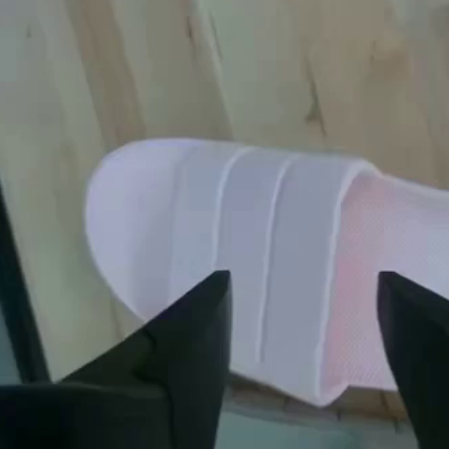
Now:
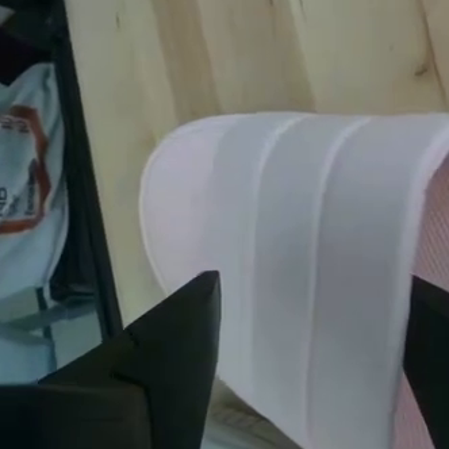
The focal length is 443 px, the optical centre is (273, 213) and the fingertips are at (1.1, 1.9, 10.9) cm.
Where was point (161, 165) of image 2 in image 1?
[108, 177]
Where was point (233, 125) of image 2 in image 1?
[188, 150]
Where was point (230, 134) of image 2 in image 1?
[187, 158]
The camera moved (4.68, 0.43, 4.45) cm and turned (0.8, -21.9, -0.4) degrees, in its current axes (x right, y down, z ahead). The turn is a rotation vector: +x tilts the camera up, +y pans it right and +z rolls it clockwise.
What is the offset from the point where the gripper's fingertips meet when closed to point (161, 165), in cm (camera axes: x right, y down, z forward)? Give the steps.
Match in image 1: (108, 177)
Lens distortion: small
With the camera's turn undone = (108, 177) rotated by (-0.8, 21.9, 0.4) degrees = (285, 185)
Shift in x = 285 - 161 = 124 px
Pixels from centre = 285 - 273 = 12 px
Depth = (focal length * move right - pixels from centre * move ahead) / shift = (443 * 4.68 - 12 * 4.45) / 124 = (2073.24 - 53.4) / 124 = 2019.84 / 124 = 16.3 cm
Right of the camera = (x - centre x) * depth / focal length = (161 - 273) * 16.3 / 443 = -4.1 cm
Down from the camera = (y - centre y) * depth / focal length = (165 - 213) * 16.3 / 443 = -1.8 cm
Offset = (right, down, depth) - fingertips = (-4.1, -1.8, 16.3) - (1.1, 1.9, 10.9) = (-5.2, -3.7, 5.4) cm
Would closing now pinch that exact spot? no
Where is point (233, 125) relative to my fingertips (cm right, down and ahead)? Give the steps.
Match in image 1: (188, 150)
Lens distortion: small
With the camera's turn undone = (188, 150) rotated by (-0.8, 21.9, 0.4) degrees = (360, 156)
Shift in x = 360 - 233 = 127 px
Pixels from centre = 360 - 273 = 87 px
Depth = (focal length * move right - pixels from centre * move ahead) / shift = (443 * 4.68 - 87 * 4.45) / 127 = (2073.24 - 387.15) / 127 = 1686.09 / 127 = 13.3 cm
Right of the camera = (x - centre x) * depth / focal length = (233 - 273) * 13.3 / 443 = -1.2 cm
Down from the camera = (y - centre y) * depth / focal length = (125 - 213) * 13.3 / 443 = -2.6 cm
Offset = (right, down, depth) - fingertips = (-1.2, -2.6, 13.3) - (1.1, 1.9, 10.9) = (-2.3, -4.5, 2.4) cm
Would closing now pinch that exact spot? no
